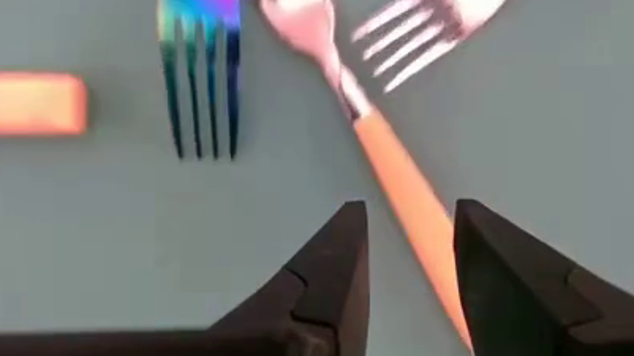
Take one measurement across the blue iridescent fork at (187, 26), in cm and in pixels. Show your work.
Real size ≈ 2.5 cm
Edge pixels: (158, 26), (239, 26)
Size in pixels = 239 - 158 = 81 px
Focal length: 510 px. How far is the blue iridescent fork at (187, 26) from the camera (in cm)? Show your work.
Distance from the camera = focal length × real size / size in pixels = 510 × 2.5 / 81 = 15.7 cm
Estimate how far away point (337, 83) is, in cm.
18.1
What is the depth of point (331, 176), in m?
0.18
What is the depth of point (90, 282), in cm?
17.8
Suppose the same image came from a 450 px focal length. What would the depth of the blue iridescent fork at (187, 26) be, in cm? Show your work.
Distance from the camera = focal length × real size / size in pixels = 450 × 2.5 / 81 = 13.9 cm
